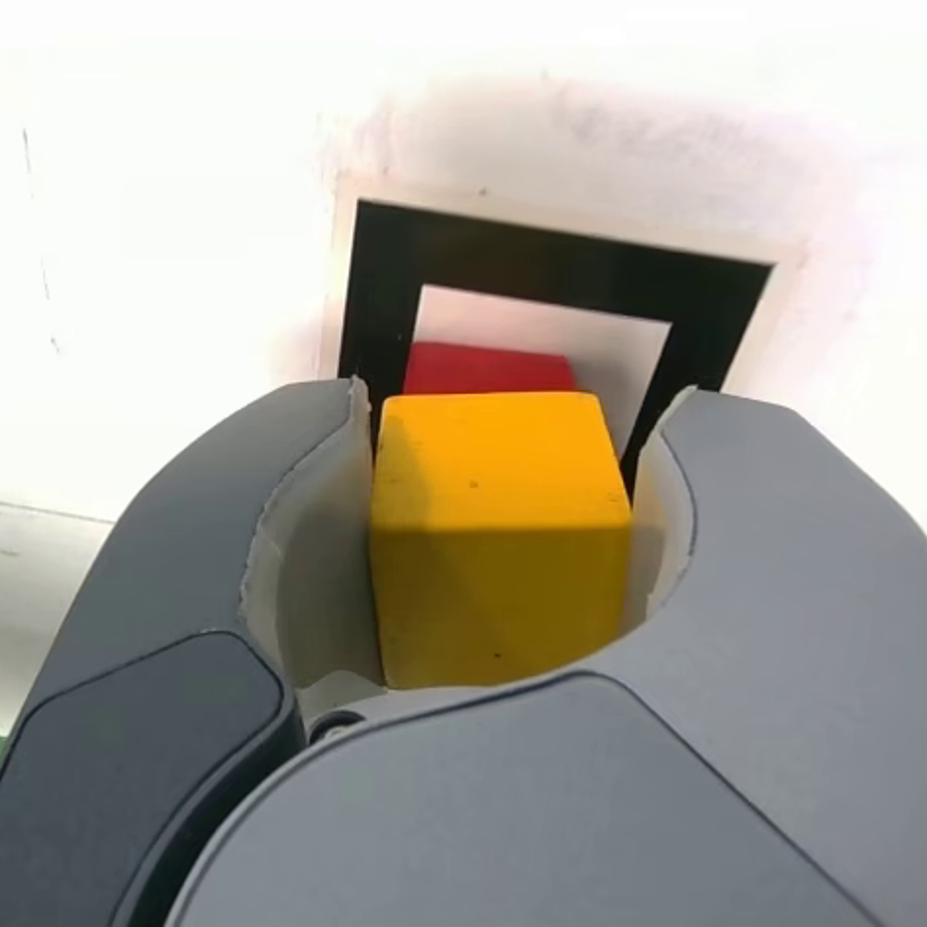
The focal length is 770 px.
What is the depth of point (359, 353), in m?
0.198
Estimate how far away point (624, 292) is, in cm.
18.3
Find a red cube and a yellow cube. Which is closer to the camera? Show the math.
Red cube: at (488, 367), depth ≈ 18.7 cm
Yellow cube: at (500, 534), depth ≈ 11.7 cm
Compare the depths: 11.7 < 18.7
Answer: yellow cube
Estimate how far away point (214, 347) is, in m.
0.202
